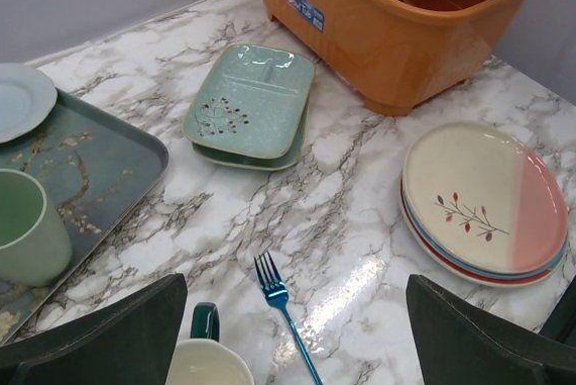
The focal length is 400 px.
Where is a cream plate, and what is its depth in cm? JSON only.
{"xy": [485, 198], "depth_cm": 47.0}
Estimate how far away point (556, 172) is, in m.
0.565
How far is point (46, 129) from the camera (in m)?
0.486
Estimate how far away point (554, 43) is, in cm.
64.0
